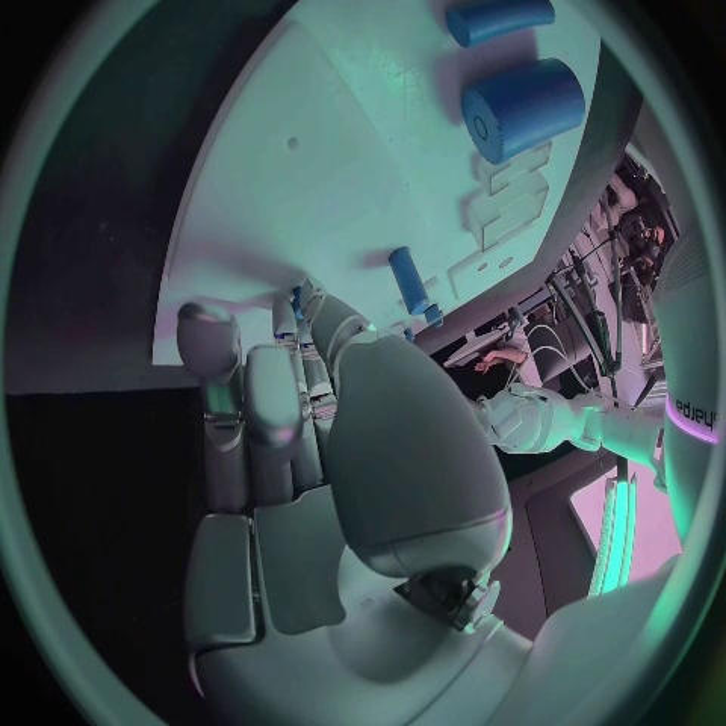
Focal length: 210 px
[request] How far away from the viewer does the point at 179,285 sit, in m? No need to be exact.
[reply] 0.08m
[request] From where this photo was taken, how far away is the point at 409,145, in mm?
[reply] 77mm
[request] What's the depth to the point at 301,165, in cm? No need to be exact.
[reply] 7cm
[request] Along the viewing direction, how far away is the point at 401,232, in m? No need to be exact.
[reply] 0.13m
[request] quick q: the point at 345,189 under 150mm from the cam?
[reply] yes
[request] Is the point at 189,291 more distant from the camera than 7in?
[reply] no
